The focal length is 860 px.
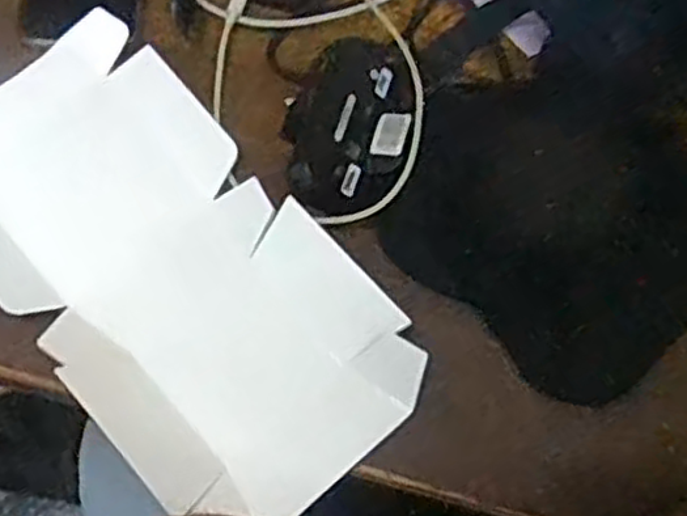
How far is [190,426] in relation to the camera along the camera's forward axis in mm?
489

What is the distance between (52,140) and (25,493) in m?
0.820

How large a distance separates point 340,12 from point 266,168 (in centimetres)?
12.2

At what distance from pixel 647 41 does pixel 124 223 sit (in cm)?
36.1

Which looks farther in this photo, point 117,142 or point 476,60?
point 476,60

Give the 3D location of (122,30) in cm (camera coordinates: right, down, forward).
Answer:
(-14.0, -14.4, 55.0)

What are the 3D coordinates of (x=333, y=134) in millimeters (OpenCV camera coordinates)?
(-6, -75, 527)

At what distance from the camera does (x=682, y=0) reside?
0.565m

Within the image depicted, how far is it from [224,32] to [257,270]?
6.91 inches

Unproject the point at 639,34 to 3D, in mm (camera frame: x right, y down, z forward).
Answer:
(196, -148, 577)

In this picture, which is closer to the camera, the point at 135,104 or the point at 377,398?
the point at 377,398

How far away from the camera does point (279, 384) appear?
50.2cm

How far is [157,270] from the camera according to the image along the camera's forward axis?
1.714 feet

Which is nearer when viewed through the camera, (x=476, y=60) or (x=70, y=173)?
(x=70, y=173)

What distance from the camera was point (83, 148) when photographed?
1.776 ft

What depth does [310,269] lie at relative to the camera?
1.683 ft

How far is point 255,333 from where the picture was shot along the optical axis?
510 mm

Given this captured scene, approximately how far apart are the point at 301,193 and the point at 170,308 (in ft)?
0.342

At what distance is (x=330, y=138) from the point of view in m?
0.526

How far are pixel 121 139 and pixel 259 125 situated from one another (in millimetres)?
88

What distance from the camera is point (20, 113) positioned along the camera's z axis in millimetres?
538
